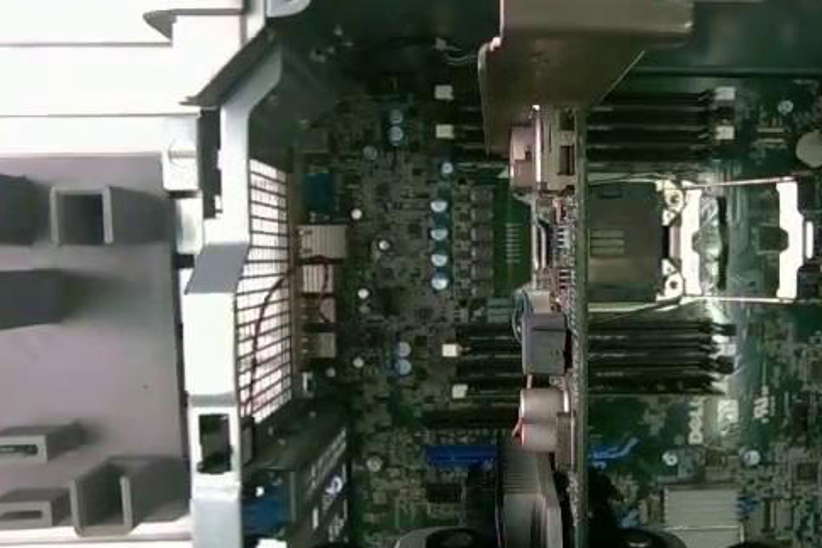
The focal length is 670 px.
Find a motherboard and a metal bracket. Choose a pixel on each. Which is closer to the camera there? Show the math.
Motherboard: pixel (717, 212), depth ≈ 36.5 cm
Metal bracket: pixel (582, 19), depth ≈ 8.4 cm
Compare the depths: 8.4 < 36.5
Closer: metal bracket
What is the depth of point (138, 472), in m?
0.350
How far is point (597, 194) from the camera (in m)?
0.362
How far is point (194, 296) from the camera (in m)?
0.212
